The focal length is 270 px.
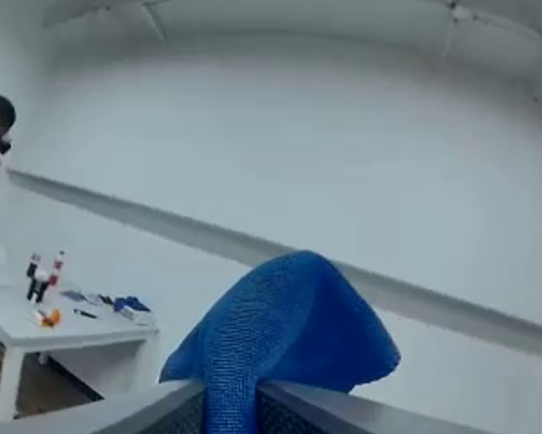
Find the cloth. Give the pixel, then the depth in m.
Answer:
(246, 415), 0.081 m

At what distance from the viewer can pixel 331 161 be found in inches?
63.52

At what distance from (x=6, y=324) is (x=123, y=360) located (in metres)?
1.09

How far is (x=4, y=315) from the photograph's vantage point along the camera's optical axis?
740 millimetres

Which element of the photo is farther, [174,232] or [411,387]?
[174,232]

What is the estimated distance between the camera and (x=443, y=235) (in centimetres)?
135.6

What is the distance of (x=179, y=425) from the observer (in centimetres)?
6.7

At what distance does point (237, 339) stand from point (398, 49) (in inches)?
92.46

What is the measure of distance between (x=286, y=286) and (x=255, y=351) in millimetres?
28

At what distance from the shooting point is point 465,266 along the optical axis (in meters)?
1.28

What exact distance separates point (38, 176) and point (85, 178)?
77.2 centimetres

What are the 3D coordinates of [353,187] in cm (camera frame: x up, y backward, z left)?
(17.1, -153.8, -46.4)

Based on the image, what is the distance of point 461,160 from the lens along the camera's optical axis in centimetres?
147.0

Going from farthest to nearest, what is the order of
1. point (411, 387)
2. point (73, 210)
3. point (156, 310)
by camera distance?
point (73, 210), point (156, 310), point (411, 387)

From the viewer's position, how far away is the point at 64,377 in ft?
5.23

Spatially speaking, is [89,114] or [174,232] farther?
[89,114]

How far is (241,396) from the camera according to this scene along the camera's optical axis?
84 millimetres

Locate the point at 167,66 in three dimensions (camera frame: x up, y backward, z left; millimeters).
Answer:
(1393, -2224, 896)
